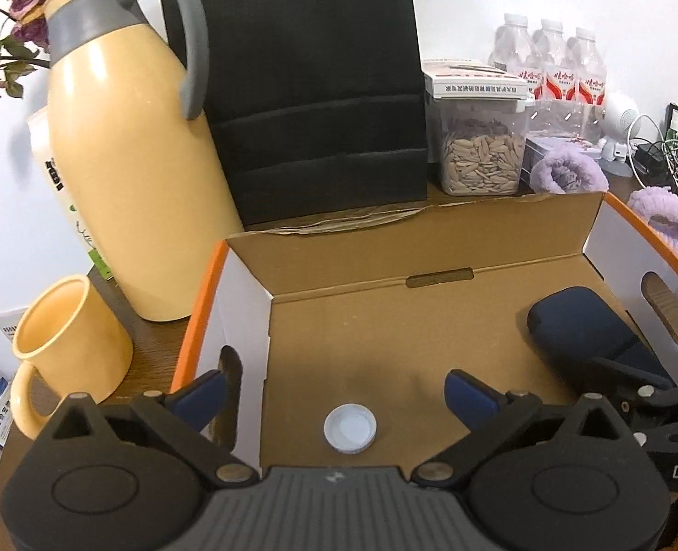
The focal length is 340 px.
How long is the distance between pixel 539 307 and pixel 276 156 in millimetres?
293

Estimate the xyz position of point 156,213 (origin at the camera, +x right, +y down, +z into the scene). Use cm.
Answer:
(-13.5, -4.7, 22.6)

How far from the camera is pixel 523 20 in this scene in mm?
300

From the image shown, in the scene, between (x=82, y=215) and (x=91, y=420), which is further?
(x=82, y=215)

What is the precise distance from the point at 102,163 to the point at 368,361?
0.23m

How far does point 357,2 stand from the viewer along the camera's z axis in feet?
0.81

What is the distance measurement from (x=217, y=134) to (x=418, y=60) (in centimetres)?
22.1

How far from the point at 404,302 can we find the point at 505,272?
94 millimetres

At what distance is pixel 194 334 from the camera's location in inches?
6.59

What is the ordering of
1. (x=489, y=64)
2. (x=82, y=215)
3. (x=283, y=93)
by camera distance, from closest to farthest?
(x=82, y=215), (x=283, y=93), (x=489, y=64)

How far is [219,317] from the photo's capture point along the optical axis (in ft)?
0.64

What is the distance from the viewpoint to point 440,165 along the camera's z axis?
363 mm

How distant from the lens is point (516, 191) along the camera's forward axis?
359 mm

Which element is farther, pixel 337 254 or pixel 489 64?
pixel 489 64

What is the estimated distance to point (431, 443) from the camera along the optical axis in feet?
0.57

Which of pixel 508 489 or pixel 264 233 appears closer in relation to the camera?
pixel 508 489

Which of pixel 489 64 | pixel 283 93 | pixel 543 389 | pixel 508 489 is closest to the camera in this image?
pixel 508 489

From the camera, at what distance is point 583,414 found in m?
0.07

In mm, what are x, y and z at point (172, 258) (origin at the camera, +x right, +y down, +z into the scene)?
(-131, -14, 248)

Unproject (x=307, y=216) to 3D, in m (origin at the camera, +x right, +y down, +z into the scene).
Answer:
(-0.037, -0.068, 0.392)

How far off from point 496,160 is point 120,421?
15.38 inches

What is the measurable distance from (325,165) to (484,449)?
13.21 inches

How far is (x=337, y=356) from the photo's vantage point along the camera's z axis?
0.755ft
